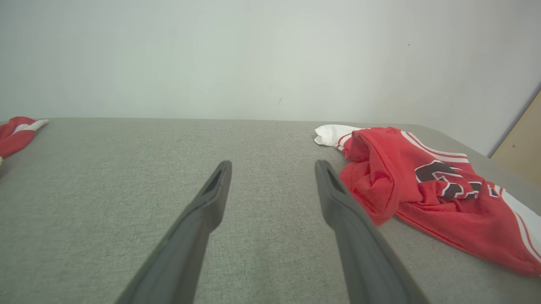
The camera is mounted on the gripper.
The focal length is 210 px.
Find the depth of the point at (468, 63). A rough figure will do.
It's roughly 28 inches from the lens.

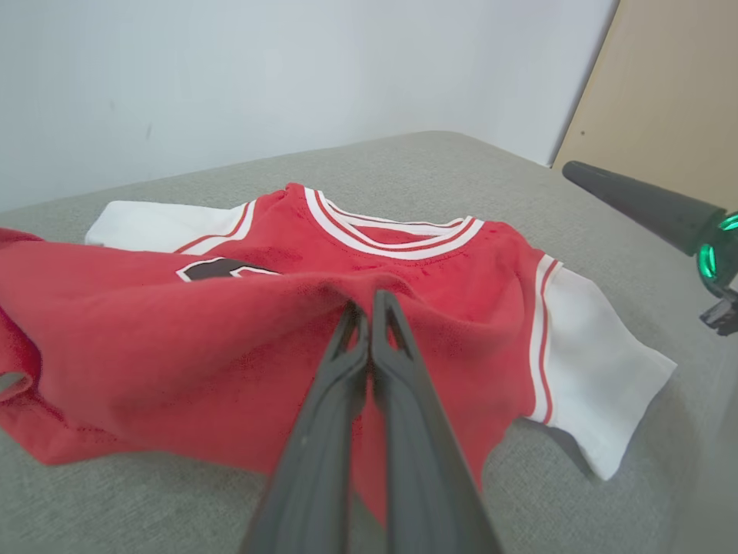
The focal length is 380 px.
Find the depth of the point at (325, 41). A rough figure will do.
It's roughly 23 inches from the lens.

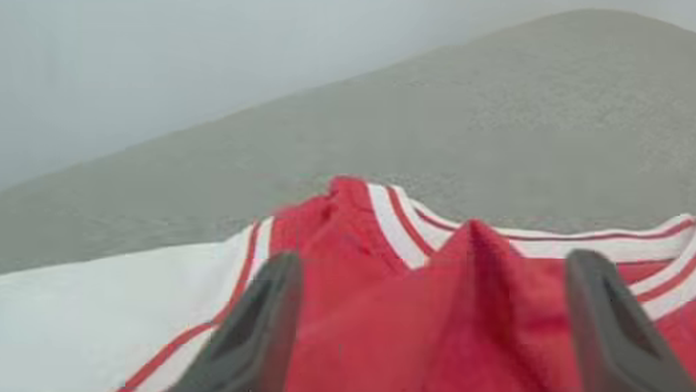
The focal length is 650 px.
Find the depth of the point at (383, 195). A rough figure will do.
It's roughly 11 inches from the lens.

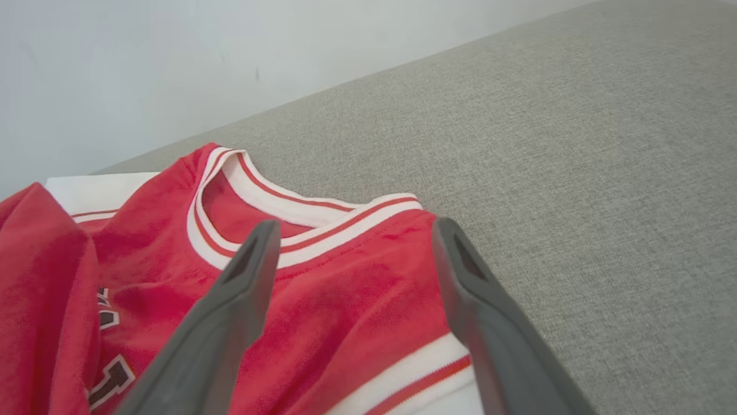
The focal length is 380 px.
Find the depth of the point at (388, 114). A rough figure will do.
It's roughly 11 inches from the lens.

